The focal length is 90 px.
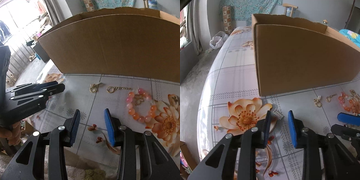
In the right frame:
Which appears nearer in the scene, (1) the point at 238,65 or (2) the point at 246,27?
(1) the point at 238,65

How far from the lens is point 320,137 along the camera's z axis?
0.203 ft

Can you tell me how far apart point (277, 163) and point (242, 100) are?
11.4 cm

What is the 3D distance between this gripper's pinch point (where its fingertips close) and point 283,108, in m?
0.017

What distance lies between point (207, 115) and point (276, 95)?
5.20 inches

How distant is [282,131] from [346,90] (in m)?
0.208

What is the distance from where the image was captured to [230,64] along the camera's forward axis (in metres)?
0.193

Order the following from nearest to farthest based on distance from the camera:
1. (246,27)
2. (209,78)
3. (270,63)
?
1. (270,63)
2. (209,78)
3. (246,27)

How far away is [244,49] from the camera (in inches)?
9.47

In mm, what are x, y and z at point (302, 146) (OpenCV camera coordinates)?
(28, 51, 61)

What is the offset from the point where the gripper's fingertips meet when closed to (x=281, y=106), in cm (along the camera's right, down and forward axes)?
(0.6, -1.2, 0.9)

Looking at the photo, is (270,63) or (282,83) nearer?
(270,63)

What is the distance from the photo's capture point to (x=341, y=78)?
0.505 ft

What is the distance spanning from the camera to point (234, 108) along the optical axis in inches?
5.11

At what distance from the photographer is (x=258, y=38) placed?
64 mm

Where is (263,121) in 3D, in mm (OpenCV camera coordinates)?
(-8, 36, 93)

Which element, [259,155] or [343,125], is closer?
[259,155]

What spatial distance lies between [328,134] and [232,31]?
2.110 m

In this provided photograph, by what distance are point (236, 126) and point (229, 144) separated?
0.196 feet

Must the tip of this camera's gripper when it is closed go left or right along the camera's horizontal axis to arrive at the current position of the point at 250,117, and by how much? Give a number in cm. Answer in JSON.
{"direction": "left", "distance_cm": 4.4}

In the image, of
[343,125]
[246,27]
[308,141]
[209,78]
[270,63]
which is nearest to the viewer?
[308,141]

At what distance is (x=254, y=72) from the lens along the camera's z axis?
0.595ft

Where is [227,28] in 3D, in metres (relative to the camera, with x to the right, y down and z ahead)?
(-0.935, -1.288, 1.278)

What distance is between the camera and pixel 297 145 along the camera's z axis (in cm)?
6.1

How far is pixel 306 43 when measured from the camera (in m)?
0.073

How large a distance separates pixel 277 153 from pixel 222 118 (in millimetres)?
97

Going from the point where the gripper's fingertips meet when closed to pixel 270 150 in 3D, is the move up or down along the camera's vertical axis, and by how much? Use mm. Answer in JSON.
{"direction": "down", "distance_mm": 44}
